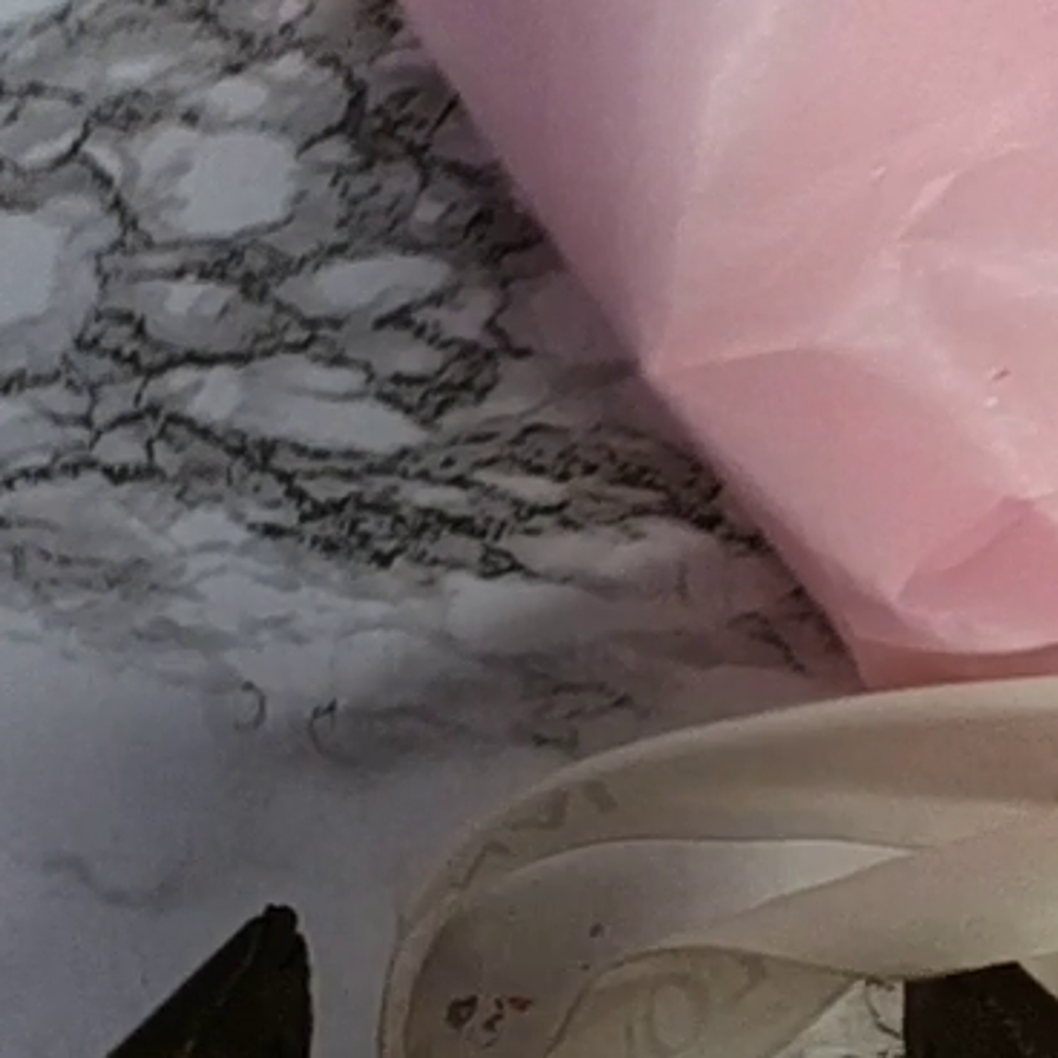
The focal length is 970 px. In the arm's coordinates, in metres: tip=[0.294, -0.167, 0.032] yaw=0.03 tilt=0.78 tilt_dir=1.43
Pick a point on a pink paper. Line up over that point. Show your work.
Pink paper: pixel (996, 125)
Spot straight below the gripper: (576, 934)
Error right in the picture ≈ 0.044 m
Error up in the picture ≈ 0.088 m
Picture right, in the arm's axes = (cos(yaw), sin(yaw)) = (cos(0.03), sin(0.03)) = (1.000, 0.030)
Picture up, in the arm's axes = (-sin(yaw), cos(yaw)) = (-0.030, 1.000)
Move = error right × picture right + error up × picture up = 0.044 × (1.000, 0.030) + 0.088 × (-0.030, 1.000) = (0.041, 0.089) m
Target = tip + move = (0.294, -0.167) + (0.041, 0.089) = (0.335, -0.078) m
Distance to move = √(0.041² + 0.089²) = 0.098 m
Lined up already (within 0.02 m)? 0.098 ≥ 0.02, so no
